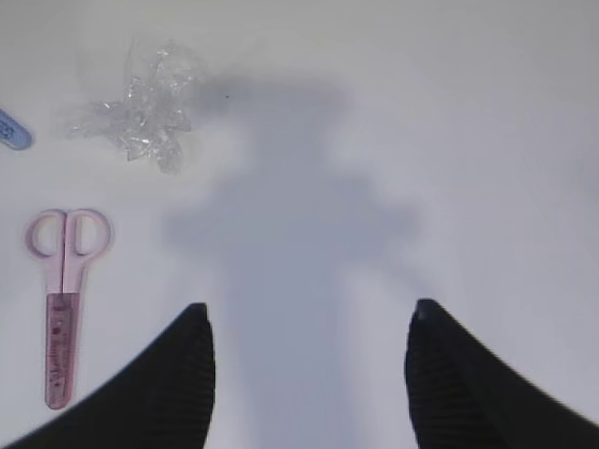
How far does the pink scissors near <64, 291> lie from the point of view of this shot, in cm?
Close to 33.9 cm.

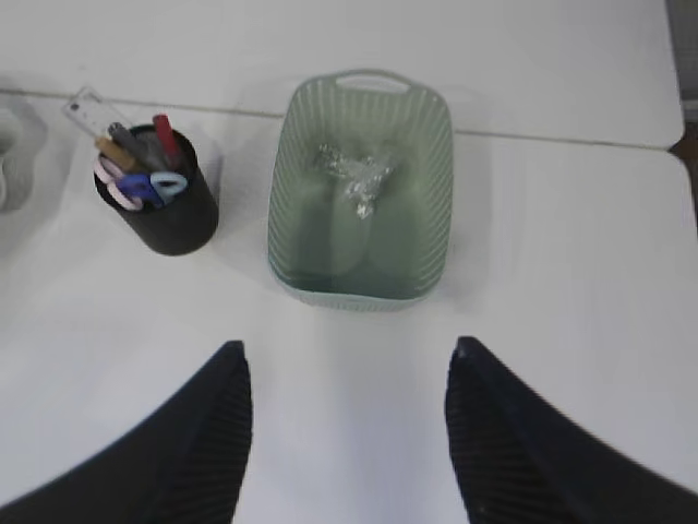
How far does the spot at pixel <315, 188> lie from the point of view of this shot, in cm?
Close to 54.7 cm.

